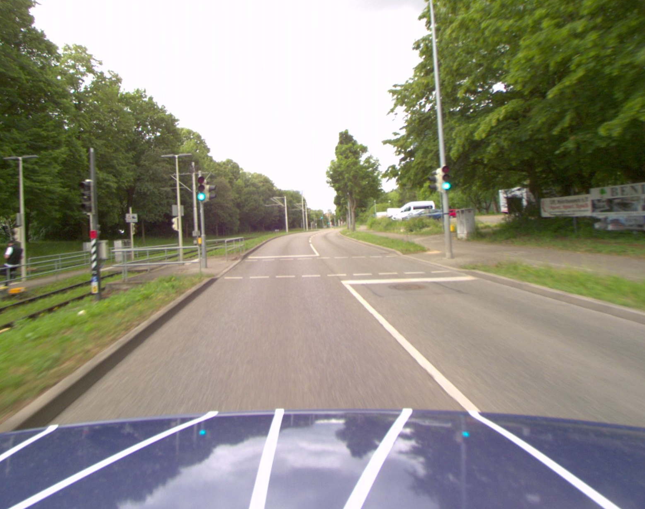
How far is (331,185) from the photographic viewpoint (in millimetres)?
38369

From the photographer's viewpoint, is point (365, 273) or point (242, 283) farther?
point (365, 273)

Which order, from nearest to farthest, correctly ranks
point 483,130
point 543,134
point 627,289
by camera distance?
1. point 627,289
2. point 483,130
3. point 543,134

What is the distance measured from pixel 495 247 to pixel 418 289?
9.09 m

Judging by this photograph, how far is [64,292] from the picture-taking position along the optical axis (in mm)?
12127

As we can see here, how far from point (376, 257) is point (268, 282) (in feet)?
26.0

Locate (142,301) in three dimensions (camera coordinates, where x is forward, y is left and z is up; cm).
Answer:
(697, 347, -90)

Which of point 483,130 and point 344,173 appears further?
point 344,173

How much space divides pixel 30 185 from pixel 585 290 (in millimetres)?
25684

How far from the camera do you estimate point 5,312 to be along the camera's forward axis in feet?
30.6

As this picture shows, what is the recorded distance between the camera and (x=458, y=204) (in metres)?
76.1

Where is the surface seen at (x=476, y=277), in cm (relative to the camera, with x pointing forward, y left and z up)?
(1003, -376, -54)

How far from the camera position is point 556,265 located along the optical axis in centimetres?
1170

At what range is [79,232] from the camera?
37.6m

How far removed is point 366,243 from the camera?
24.6 m

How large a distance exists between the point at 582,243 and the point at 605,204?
1.54 meters

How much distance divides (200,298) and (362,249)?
14.7 m

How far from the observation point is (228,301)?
805 cm

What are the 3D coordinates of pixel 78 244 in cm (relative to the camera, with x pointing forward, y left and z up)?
(3112, 2169, 80)

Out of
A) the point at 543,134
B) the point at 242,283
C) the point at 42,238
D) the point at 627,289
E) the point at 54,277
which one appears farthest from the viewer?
the point at 42,238

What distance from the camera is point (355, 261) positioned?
15.4 meters

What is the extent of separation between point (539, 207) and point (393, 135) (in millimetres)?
8056

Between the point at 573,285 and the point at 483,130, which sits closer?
the point at 573,285
